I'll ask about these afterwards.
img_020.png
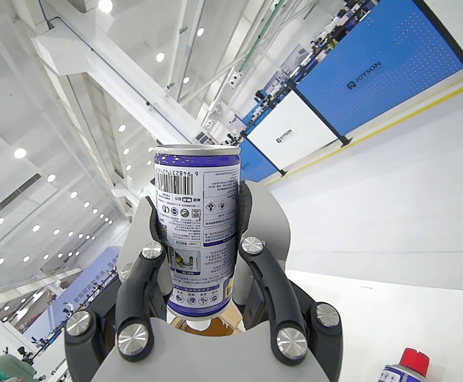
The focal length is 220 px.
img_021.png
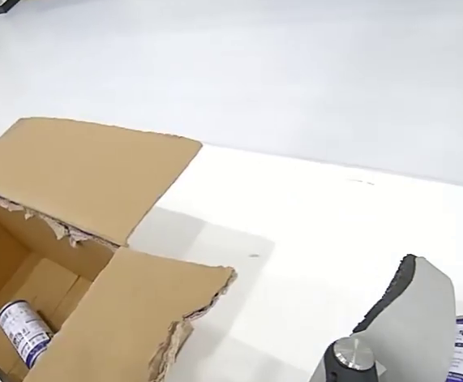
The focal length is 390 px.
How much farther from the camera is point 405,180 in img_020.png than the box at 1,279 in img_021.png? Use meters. 1.15 metres.
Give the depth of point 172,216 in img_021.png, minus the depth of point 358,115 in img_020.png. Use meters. -2.22 metres.
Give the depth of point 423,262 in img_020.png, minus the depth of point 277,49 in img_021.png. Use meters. -0.87 metres.
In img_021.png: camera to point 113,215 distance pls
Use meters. 0.32 metres.
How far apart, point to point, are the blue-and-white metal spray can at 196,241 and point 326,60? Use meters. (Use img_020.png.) 3.01 metres.
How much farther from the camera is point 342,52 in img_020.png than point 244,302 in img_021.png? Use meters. 1.95 metres.
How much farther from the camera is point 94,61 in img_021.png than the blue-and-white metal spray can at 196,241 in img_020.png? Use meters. 2.42 metres.
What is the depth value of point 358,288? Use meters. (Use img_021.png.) 0.39 metres.
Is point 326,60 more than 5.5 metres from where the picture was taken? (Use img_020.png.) No.
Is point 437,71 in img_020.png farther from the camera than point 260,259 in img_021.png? Yes.
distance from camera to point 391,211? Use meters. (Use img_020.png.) 1.54 metres.
